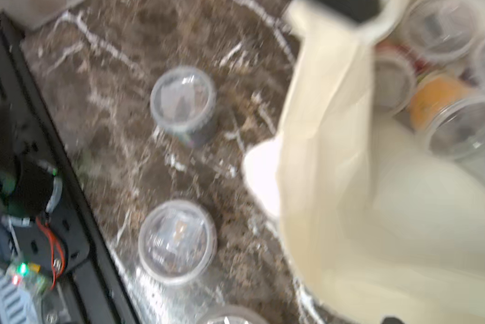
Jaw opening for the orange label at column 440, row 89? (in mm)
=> 30 millimetres
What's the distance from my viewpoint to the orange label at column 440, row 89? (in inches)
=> 11.2 inches
